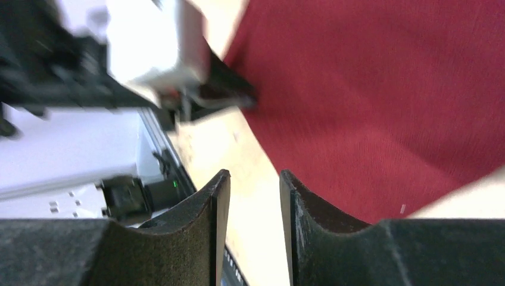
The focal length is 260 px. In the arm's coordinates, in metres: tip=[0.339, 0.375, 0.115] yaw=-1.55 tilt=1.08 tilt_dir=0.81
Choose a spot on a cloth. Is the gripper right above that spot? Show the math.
Cloth: pixel (376, 74)
Where the gripper would land: (353, 149)
Gap right in the picture ≈ 0.013 m
Gap up in the picture ≈ 0.058 m
Picture right, in the arm's axes = (cos(yaw), sin(yaw)) = (cos(-1.55), sin(-1.55)) = (0.021, -1.000)
Picture up, in the arm's axes = (-sin(yaw), cos(yaw)) = (1.000, 0.021)
Move = gap right × picture right + gap up × picture up = 0.013 × (0.021, -1.000) + 0.058 × (1.000, 0.021) = (0.058, -0.012) m
Goal = tip + move = (0.339, 0.375) + (0.058, -0.012) = (0.397, 0.363) m
Length of the move = √(0.058² + (-0.012)²) = 0.059 m
Lined up (within 0.02 m)? 0.059 ≥ 0.02, so no
